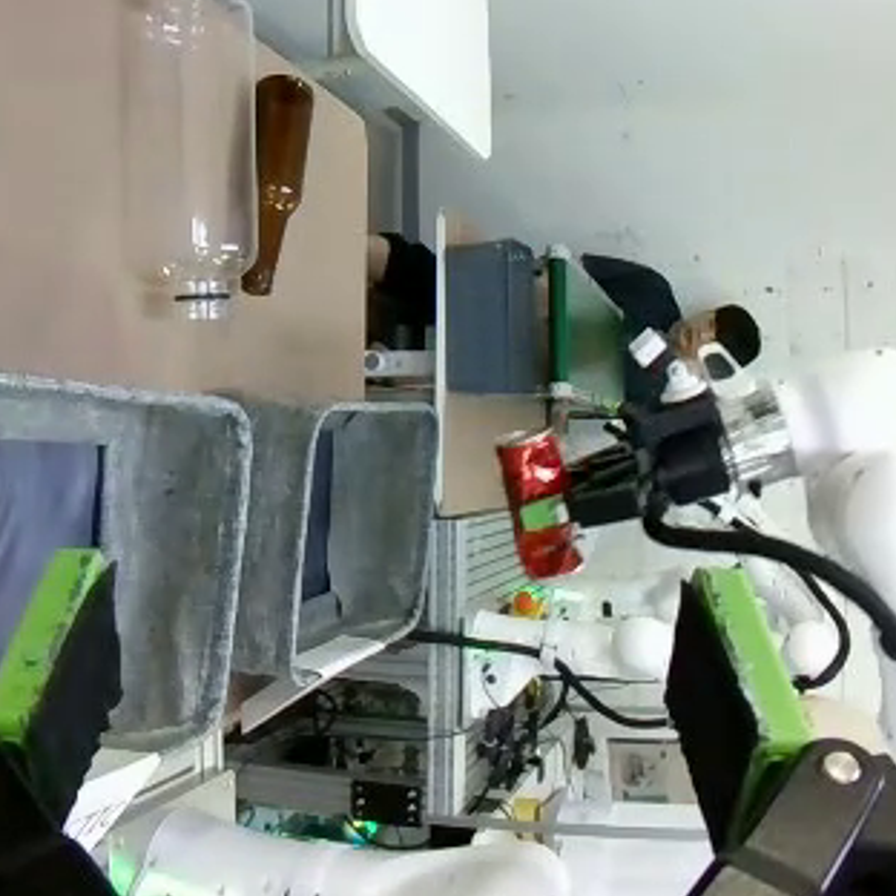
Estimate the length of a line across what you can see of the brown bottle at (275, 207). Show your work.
True size ≈ 19.1 cm
Edges: (270, 287), (286, 75)
Size in the image = √((286 − 270)² + (287 − 75)²) = 213 px
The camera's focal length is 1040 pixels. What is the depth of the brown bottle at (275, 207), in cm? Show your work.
Depth = focal length × true size / size in the image = 1040 × 19.1 / 213 = 93.3 cm
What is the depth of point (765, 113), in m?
3.178
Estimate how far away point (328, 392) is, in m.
1.040
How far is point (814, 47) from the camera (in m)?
2.807
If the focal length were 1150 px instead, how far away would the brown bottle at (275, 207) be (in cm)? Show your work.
Depth = focal length × true size / size in the image = 1150 × 19.1 / 213 = 103.1 cm
